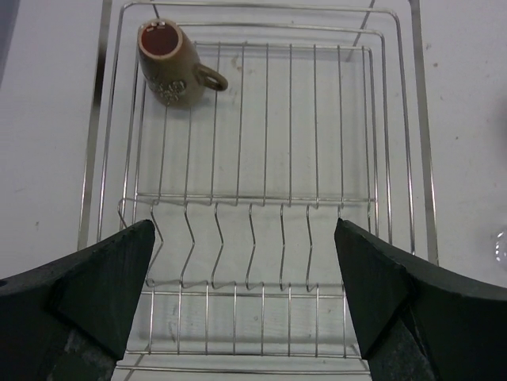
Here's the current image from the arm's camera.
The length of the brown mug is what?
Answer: 0.092 metres
